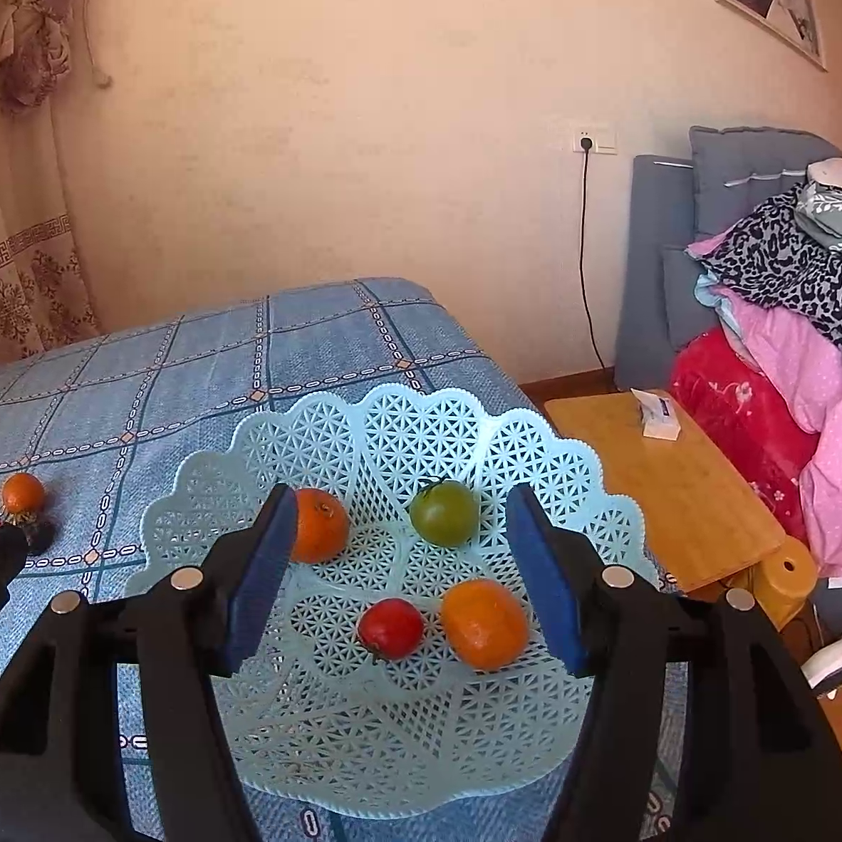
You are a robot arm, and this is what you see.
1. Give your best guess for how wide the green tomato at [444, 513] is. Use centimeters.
roughly 3.7 centimeters
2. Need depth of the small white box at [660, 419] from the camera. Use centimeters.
roughly 88.7 centimeters
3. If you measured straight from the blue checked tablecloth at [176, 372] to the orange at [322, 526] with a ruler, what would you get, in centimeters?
roughly 29.7 centimeters
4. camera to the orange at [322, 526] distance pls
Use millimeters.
roughly 202 millimeters
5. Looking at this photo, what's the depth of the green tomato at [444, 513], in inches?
roughly 8.1 inches
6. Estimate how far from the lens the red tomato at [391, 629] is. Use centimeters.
roughly 15.6 centimeters
